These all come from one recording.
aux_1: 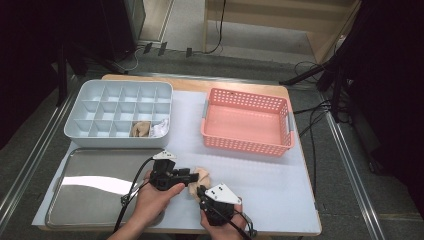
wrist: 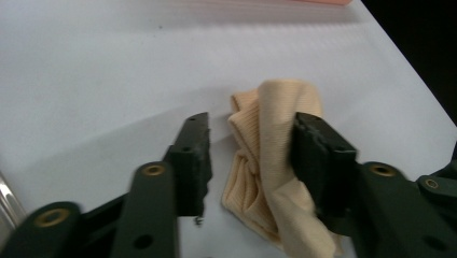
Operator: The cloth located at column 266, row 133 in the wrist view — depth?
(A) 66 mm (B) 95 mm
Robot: (B)
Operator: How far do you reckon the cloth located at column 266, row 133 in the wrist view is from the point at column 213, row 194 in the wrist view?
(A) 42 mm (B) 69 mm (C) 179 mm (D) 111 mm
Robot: (A)
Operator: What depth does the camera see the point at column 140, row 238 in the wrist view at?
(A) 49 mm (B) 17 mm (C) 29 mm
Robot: (A)
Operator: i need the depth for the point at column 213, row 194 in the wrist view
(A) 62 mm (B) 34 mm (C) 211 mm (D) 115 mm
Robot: (D)
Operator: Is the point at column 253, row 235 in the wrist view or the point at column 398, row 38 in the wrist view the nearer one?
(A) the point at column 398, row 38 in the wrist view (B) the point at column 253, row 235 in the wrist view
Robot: (B)
